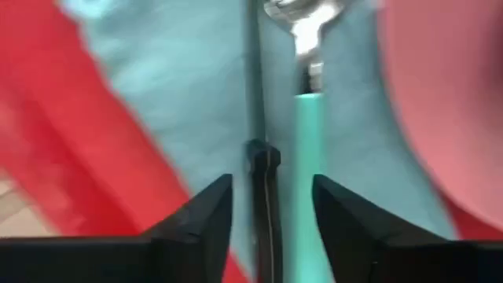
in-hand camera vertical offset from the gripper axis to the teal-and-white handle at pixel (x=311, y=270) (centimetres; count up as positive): -6.0
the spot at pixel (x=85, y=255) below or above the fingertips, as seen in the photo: below
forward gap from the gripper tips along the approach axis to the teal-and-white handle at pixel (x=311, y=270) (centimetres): 1.2
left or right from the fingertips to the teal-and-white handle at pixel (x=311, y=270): right
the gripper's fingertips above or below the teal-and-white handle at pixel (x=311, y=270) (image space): above
